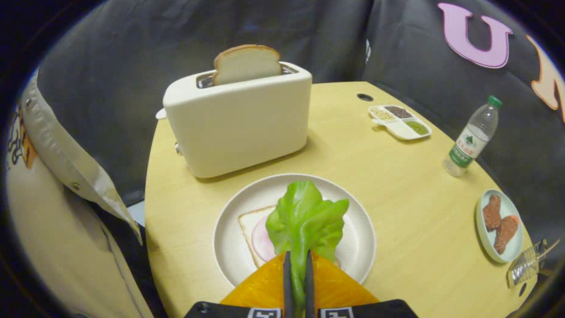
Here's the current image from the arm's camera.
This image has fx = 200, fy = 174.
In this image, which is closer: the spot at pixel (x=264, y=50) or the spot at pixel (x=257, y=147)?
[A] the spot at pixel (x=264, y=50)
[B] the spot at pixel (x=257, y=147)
[A]
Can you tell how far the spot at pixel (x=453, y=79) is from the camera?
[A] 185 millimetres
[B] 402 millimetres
[B]
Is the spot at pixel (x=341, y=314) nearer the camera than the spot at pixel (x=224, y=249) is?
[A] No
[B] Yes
[B]
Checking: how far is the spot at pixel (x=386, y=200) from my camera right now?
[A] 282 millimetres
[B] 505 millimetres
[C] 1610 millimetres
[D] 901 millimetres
[A]
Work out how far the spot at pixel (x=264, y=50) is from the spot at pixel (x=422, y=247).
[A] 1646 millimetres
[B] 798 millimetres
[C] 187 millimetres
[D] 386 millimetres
[D]
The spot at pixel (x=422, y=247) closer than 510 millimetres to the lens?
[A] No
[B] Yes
[B]
